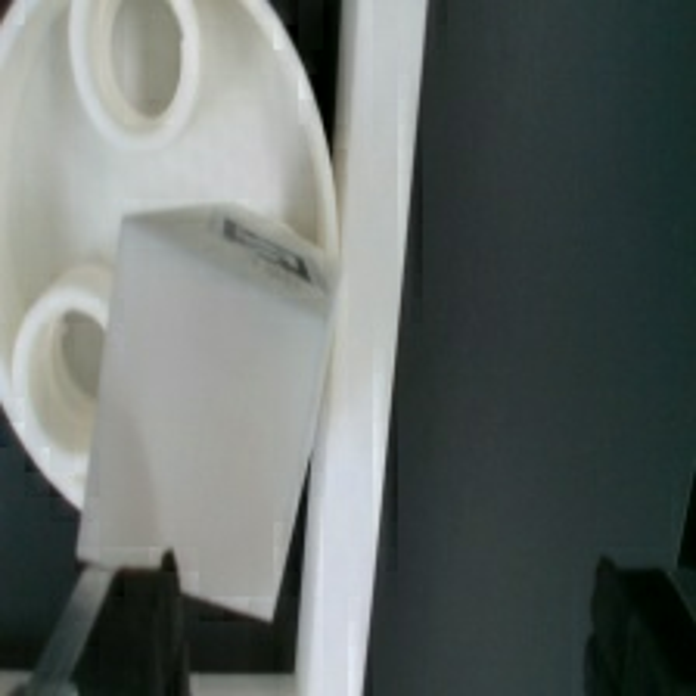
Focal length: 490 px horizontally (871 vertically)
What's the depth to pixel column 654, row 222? 20.8 centimetres
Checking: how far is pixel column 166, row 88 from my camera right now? 15.7 centimetres
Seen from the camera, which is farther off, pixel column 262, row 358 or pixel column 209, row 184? Pixel column 209, row 184
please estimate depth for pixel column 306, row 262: 12.5 centimetres
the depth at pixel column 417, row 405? 19.8 centimetres
